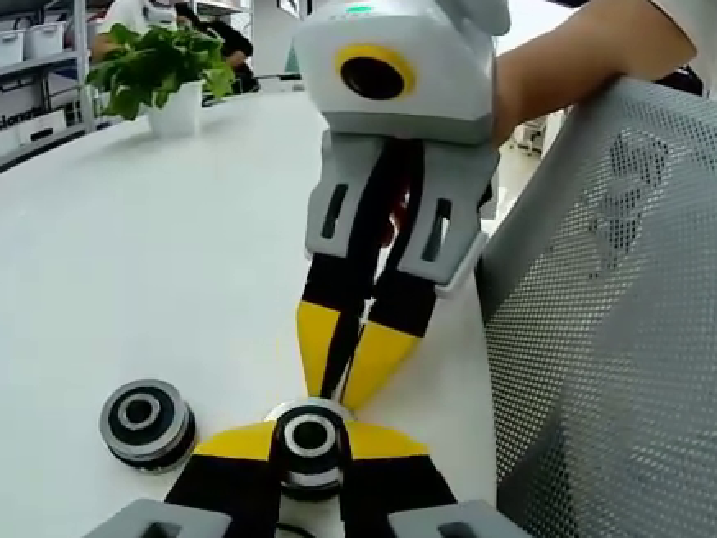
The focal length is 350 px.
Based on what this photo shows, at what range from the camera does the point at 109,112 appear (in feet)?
1.936

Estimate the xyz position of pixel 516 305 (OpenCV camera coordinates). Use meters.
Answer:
(0.109, 0.025, 0.222)

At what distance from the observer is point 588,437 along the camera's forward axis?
12.2 centimetres

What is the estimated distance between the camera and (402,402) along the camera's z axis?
160 mm

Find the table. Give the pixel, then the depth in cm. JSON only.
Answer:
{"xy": [53, 292], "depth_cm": 19.8}

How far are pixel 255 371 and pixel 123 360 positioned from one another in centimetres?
8.0

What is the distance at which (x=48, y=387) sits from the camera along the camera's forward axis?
130 millimetres

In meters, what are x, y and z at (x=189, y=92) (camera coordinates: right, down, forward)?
(-0.376, -0.405, 0.651)

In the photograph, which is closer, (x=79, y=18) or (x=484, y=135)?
(x=484, y=135)

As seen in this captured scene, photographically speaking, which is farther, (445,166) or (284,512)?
(445,166)

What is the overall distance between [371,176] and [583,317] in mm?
139

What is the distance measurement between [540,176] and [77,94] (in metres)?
3.104

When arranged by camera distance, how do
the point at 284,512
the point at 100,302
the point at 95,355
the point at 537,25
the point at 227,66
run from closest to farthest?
the point at 284,512
the point at 95,355
the point at 100,302
the point at 227,66
the point at 537,25

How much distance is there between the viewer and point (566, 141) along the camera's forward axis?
0.708ft

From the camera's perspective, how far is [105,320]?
0.184 metres

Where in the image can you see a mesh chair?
(662,358)

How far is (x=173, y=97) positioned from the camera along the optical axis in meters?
0.628

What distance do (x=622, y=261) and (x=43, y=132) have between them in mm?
2727

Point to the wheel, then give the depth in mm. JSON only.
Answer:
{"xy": [310, 456], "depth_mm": 114}

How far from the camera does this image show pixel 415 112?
113 mm
